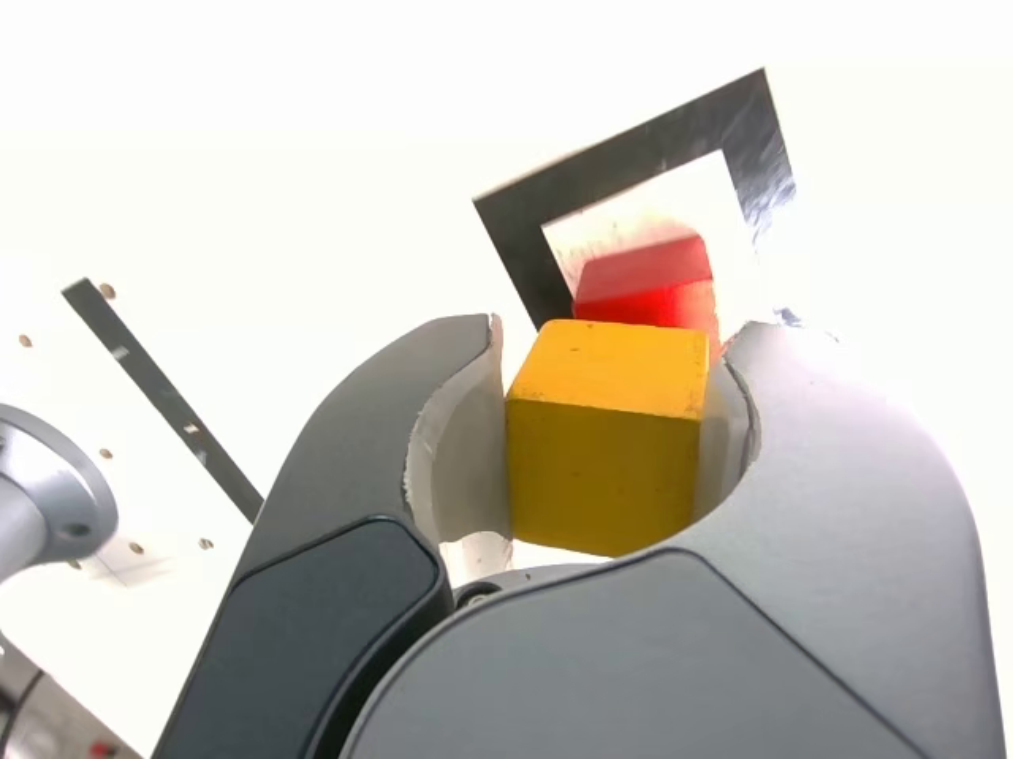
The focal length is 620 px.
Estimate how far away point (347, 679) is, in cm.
5.9
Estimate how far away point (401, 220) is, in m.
0.221
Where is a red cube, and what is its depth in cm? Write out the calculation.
Position in the image: (644, 285)
Edge pixels: (575, 313), (712, 297)
Size in pixels = √((712 - 575)² + (313 - 297)²) = 138 px
Physical size ≈ 3.8 cm
Distance from the camera = focal length × physical size / size in pixels = 620 × 3.8 / 138 = 17.1 cm
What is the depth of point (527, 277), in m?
0.222
